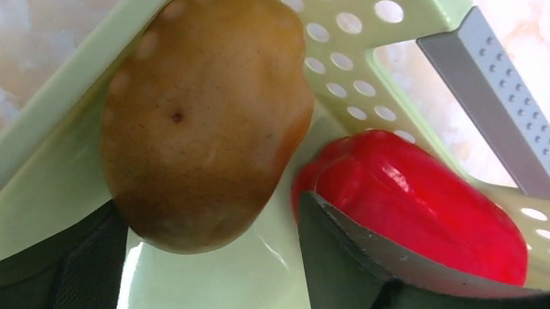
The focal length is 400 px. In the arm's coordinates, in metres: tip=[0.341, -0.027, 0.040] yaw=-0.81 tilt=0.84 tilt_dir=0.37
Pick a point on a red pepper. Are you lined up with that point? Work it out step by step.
Red pepper: at (385, 182)
Going straight down, the gripper lands at: (215, 201)
Offset right in the picture ≈ 0.061 m
Offset up in the picture ≈ 0.007 m
Picture right, in the arm's axes = (cos(yaw), sin(yaw)) = (cos(-0.81), sin(-0.81)) = (0.689, -0.724)
Picture up, in the arm's axes = (-sin(yaw), cos(yaw)) = (0.724, 0.689)
Move = offset right * picture right + offset up * picture up = 0.061 * (0.689, -0.724) + 0.007 * (0.724, 0.689) = (0.047, -0.039) m
New position = tip + move = (0.341, -0.027) + (0.047, -0.039) = (0.388, -0.066) m
Distance to move = sqrt(0.047^2 + (-0.039)^2) = 0.061 m
Lined up (within 0.02 m)? 0.061 >= 0.02, so no
